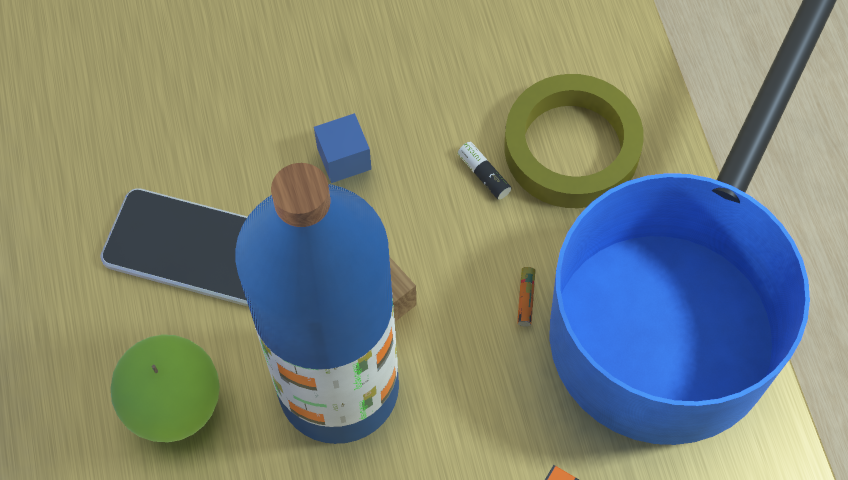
So how far is the phone @ x=176, y=244 from the pot @ x=686, y=285? Round it. Write numbers in words. -> fifteen inches
What's the z-distance of the phone @ x=176, y=244 from the camera? Round it. Write numbers in words. -> forty-one inches
Let me know the depth of the battery @ x=484, y=170. Round it. Write numbers in words. -> forty-two inches
What's the z-distance of the pot @ x=686, y=285 from the camera? Round it. Write numbers in words. -> forty-one inches
Tell me if the point at x=560, y=429 is nearer to the camera than 60 inches. Answer yes or no. -> yes
Find the depth of the point at x=705, y=189. Round it. Write numbers in words. -> thirty-nine inches
What depth would a depth sensor at the camera report for the point at x=407, y=263? Round it. Write numbers in words. -> forty-one inches
Can you tell how far the point at x=650, y=145 is from the camera? Round it. Write numbers in words. -> forty-three inches
